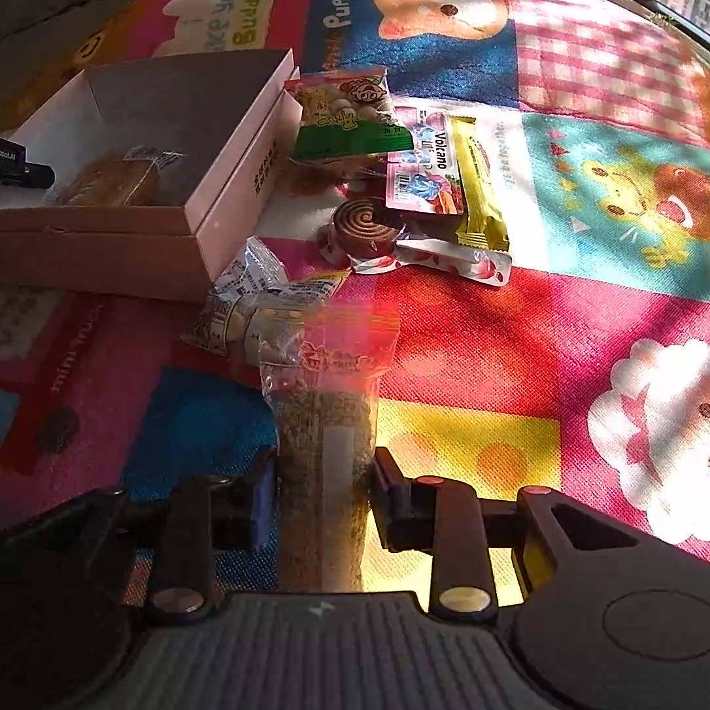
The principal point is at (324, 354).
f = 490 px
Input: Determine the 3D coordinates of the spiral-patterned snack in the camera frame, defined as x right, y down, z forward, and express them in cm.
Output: (2.6, -6.3, 27.2)
